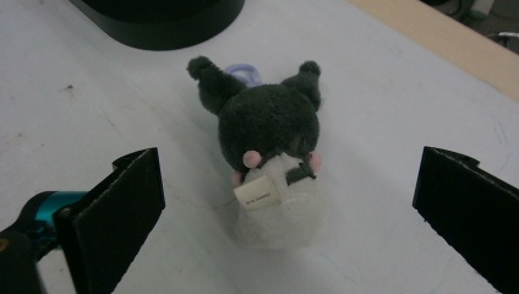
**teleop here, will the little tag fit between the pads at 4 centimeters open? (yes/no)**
yes

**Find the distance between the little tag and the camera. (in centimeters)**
12.6 centimeters or so.

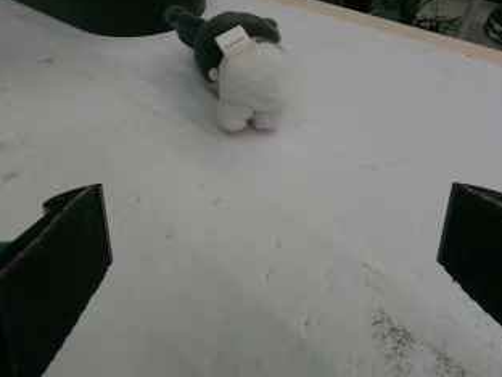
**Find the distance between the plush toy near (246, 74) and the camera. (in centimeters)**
20.6 centimeters or so.

